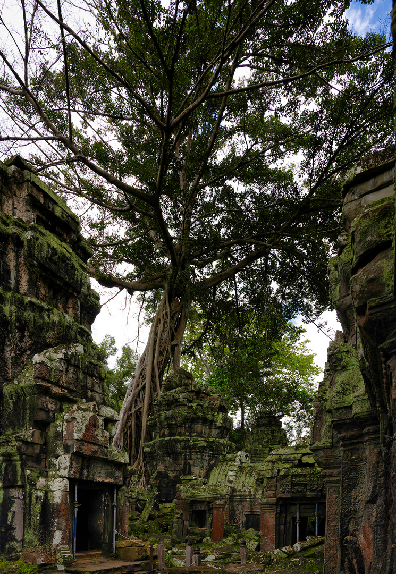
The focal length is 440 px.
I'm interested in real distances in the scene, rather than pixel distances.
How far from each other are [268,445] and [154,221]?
8.53 m

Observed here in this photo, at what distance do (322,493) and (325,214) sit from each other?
748 centimetres

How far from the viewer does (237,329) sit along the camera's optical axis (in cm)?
1647

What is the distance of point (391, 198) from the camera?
2492mm

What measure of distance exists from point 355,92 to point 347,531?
8.53 m

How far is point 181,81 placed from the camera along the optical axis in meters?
9.49

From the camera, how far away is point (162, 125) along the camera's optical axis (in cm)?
792

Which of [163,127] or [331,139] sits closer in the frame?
[163,127]

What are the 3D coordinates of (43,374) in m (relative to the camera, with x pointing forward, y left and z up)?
(6.14, 2.13, -1.21)

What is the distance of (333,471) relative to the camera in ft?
17.7

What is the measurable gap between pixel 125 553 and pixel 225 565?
2107 millimetres

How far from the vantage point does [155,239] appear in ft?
47.9

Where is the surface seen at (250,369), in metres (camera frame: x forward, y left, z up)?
(15.14, -1.77, -2.81)

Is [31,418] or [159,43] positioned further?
[159,43]

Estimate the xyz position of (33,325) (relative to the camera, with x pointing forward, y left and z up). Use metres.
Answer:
(6.73, 2.49, -0.58)

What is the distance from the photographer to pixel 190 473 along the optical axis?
11641mm

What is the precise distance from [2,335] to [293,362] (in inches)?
764

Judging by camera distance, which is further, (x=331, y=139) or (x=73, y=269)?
(x=331, y=139)

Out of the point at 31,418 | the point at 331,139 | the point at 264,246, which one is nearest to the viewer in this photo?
the point at 31,418

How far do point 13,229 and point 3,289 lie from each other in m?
0.98

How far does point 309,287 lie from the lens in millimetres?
13922

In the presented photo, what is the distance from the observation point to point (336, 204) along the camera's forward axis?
1152 cm

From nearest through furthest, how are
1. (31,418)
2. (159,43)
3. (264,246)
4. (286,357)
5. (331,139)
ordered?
1. (31,418)
2. (159,43)
3. (331,139)
4. (264,246)
5. (286,357)
